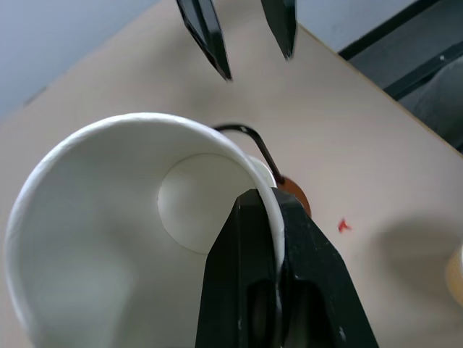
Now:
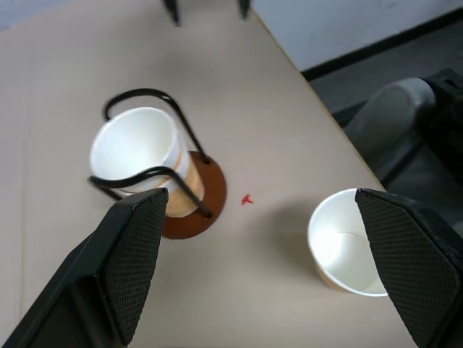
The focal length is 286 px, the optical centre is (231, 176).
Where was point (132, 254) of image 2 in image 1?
on the gripper
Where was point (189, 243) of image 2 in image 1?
hidden
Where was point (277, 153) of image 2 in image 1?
[363, 168]
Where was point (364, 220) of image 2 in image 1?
on the gripper
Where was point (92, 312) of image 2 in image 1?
on the gripper
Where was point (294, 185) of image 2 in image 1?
[394, 201]
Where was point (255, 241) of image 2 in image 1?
[367, 271]
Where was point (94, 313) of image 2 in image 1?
on the gripper
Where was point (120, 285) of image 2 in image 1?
on the gripper
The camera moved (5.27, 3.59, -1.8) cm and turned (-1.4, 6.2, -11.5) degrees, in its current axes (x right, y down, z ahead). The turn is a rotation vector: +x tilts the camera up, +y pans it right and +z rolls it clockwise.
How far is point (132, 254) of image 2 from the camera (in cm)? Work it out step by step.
Same point in image 1: it moves with the camera, so can't triangulate
Depth ≈ 7.2 cm
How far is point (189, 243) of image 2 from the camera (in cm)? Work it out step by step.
Same point in image 1: hidden, so can't triangulate
Depth ≈ 30.5 cm
